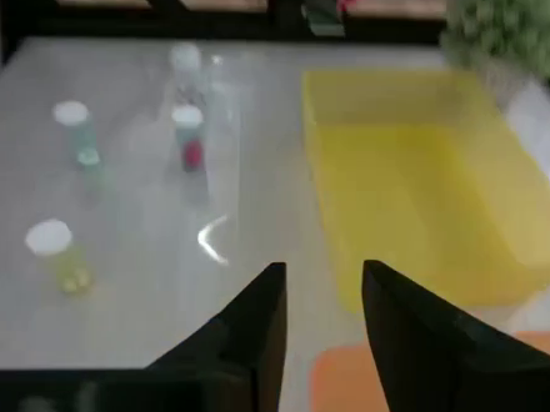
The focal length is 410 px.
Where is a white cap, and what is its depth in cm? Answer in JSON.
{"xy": [48, 240], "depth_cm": 28.9}
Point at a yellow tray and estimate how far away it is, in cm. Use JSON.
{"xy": [441, 204], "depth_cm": 41.3}
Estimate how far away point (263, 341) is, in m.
0.066
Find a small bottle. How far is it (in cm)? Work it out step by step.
Position in the image: (73, 115)
Edges: (65, 101), (96, 164)
Size in the image = √((96 − 65)² + (164 − 101)²) = 70 px
Actual size ≈ 7.0 cm
Depth = focal length × actual size ÷ size in the image = 410 × 7.0 ÷ 70 = 41.0 cm
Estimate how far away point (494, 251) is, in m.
0.377
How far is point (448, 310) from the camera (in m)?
0.078
